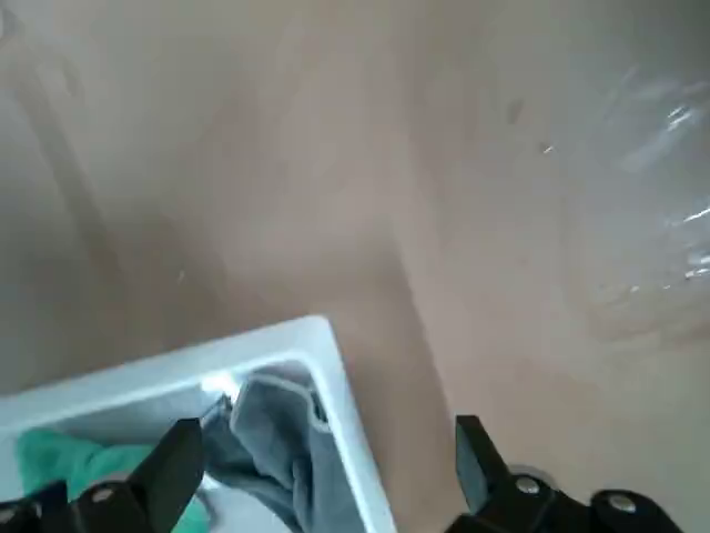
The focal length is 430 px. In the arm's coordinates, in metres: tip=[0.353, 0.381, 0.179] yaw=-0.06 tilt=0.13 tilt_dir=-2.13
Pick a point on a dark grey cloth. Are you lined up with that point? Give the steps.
Dark grey cloth: at (270, 444)
Spot straight below the gripper: (360, 286)
Offset right in the image ~ -0.068 m
Offset up in the image ~ -0.115 m
Image right, in the arm's axes = (cos(yaw), sin(yaw)) = (cos(-0.06), sin(-0.06)) = (0.998, -0.060)
Image up, in the arm's axes = (-sin(yaw), cos(yaw)) = (0.060, 0.998)
Move = offset right * image right + offset up * image up = -0.068 * (0.998, -0.060) + (-0.115) * (0.060, 0.998) = (-0.075, -0.111) m
Target = tip + move = (0.353, 0.381) + (-0.075, -0.111) = (0.278, 0.270) m
Length of the move = sqrt((-0.075)**2 + (-0.111)**2) = 0.134 m
Lined up (within 0.02 m)? 0.134 >= 0.02, so no
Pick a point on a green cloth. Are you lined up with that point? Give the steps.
Green cloth: at (50, 455)
Spot straight below the gripper: (360, 286)
Offset right in the image ~ -0.246 m
Offset up in the image ~ -0.130 m
Image right, in the arm's axes = (cos(yaw), sin(yaw)) = (cos(-0.06), sin(-0.06)) = (0.998, -0.060)
Image up, in the arm's axes = (-sin(yaw), cos(yaw)) = (0.060, 0.998)
Move = offset right * image right + offset up * image up = -0.246 * (0.998, -0.060) + (-0.130) * (0.060, 0.998) = (-0.253, -0.115) m
Target = tip + move = (0.353, 0.381) + (-0.253, -0.115) = (0.100, 0.266) m
Length of the move = sqrt((-0.253)**2 + (-0.115)**2) = 0.278 m
Lined up (within 0.02 m)? 0.278 >= 0.02, so no
